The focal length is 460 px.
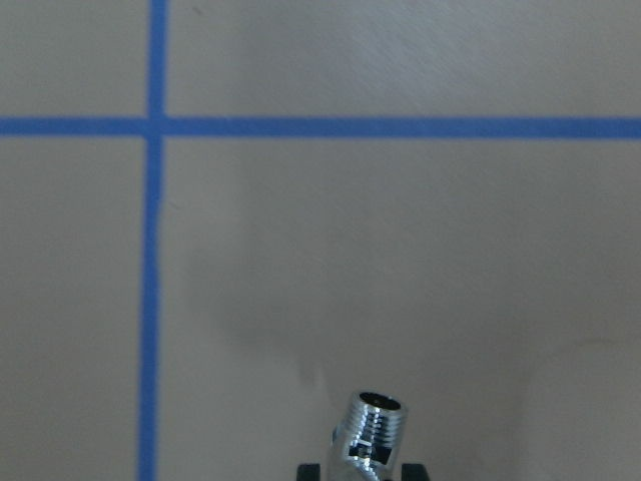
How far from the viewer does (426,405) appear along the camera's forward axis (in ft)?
0.71

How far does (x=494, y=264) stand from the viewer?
0.710 feet

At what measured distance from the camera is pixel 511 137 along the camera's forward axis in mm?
217

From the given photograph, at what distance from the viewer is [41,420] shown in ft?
0.79

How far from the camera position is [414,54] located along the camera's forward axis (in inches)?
8.78

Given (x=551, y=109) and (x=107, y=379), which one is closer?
(x=551, y=109)

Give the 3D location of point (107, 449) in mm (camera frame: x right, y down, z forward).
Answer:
(-109, 107, 235)

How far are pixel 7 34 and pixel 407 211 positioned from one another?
234 millimetres

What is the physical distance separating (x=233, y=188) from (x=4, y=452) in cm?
18.4

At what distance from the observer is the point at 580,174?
213 mm

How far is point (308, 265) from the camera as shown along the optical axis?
22.6 centimetres

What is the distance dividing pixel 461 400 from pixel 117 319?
0.571ft

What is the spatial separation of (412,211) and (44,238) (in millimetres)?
190

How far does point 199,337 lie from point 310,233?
0.08 m

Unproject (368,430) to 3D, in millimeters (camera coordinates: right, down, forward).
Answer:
(15, 63, 151)

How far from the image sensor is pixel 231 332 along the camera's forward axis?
0.751ft

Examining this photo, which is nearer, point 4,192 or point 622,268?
point 622,268

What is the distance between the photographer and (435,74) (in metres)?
0.22

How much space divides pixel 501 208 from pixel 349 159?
0.247ft

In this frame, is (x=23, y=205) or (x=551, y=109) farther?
(x=23, y=205)

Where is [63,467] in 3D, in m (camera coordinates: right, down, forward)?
(-0.133, 0.118, 0.237)
